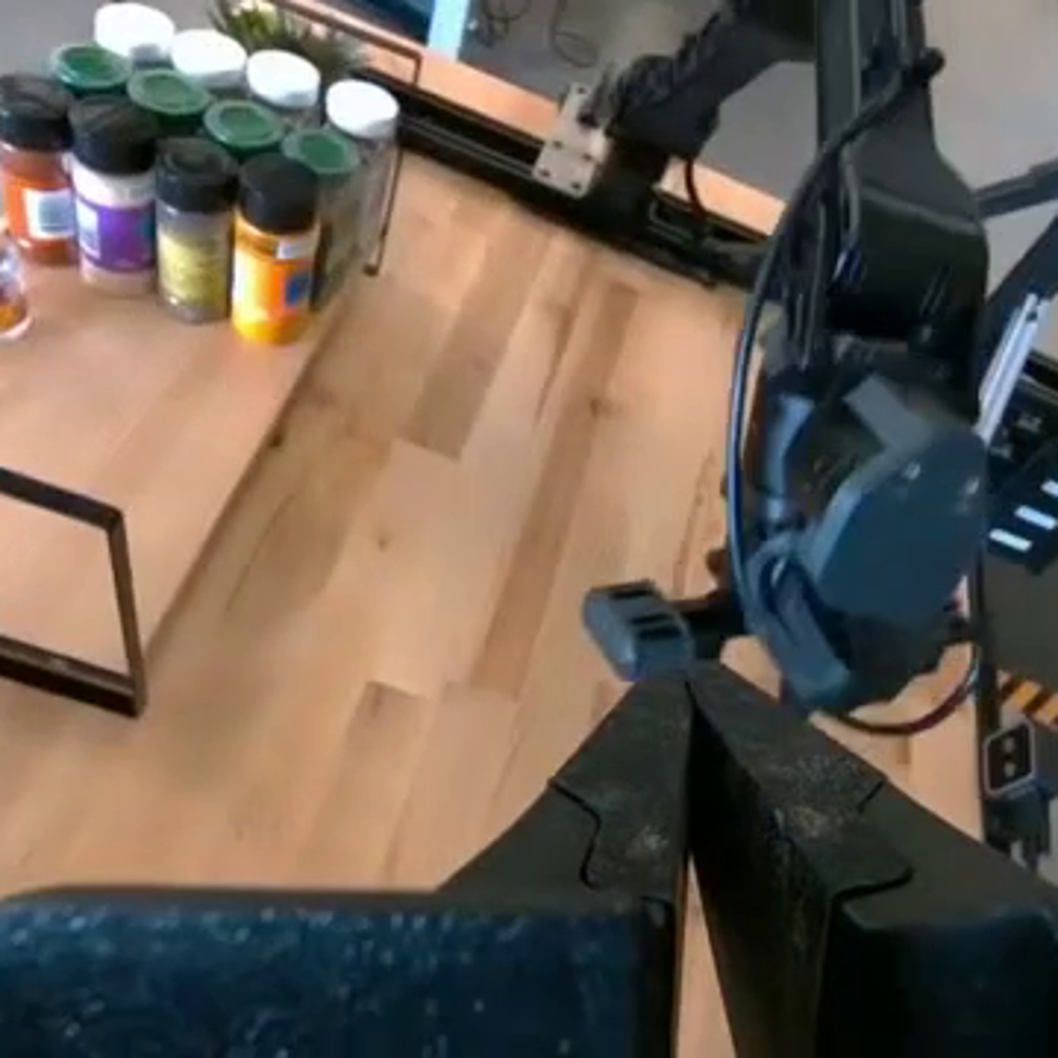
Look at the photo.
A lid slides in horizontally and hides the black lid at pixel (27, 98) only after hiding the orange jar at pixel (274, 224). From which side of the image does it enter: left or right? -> right
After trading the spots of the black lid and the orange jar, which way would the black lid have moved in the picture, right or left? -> right
